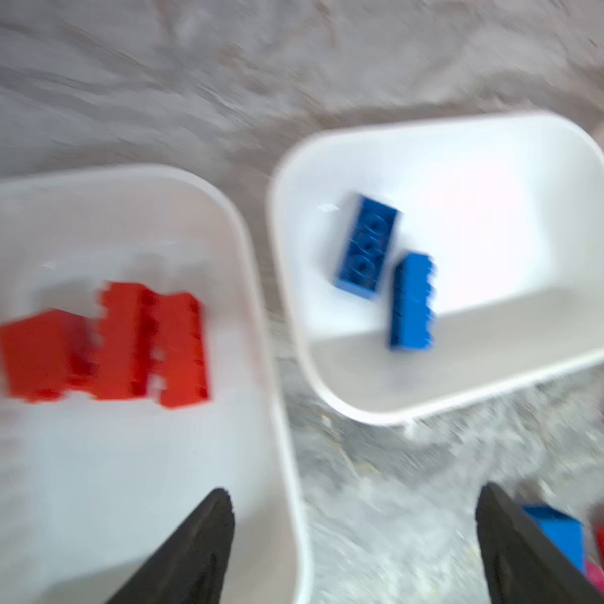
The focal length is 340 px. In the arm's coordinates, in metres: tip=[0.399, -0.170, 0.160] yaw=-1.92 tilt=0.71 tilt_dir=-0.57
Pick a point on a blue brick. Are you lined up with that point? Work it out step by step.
Blue brick: pixel (358, 278)
Spot straight below the gripper: (310, 439)
Error right in the image ≈ 0.029 m
Error up in the image ≈ 0.103 m
Image right, in the arm's axes = (cos(yaw), sin(yaw)) = (cos(-1.92), sin(-1.92)) = (-0.342, -0.940)
Image up, in the arm's axes = (-sin(yaw), cos(yaw)) = (0.940, -0.342)
Move = error right * image right + error up * image up = 0.029 * (-0.342, -0.940) + 0.103 * (0.940, -0.342) = (0.087, -0.062) m
New position = tip + move = (0.399, -0.170) + (0.087, -0.062) = (0.486, -0.232) m
Length of the move = sqrt(0.087^2 + (-0.062)^2) = 0.107 m
Lined up (within 0.02 m)? 0.107 >= 0.02, so no
